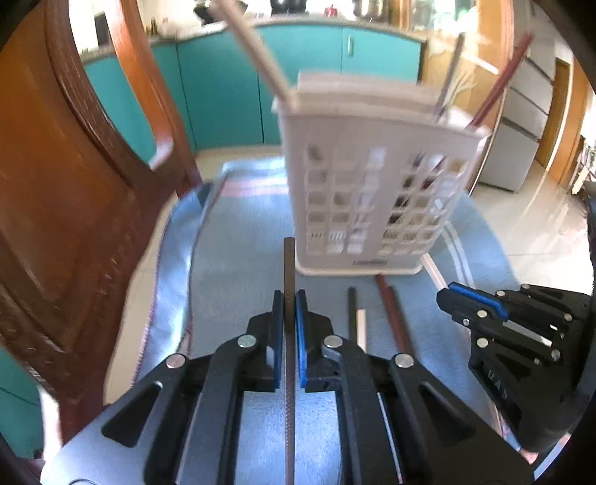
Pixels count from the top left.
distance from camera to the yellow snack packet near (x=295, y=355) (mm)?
Yellow snack packet not found

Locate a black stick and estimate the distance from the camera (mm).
(x=351, y=310), 195 mm

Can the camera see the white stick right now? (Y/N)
Y

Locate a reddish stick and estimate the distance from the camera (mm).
(x=391, y=310), 190 mm

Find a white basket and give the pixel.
(x=376, y=179)

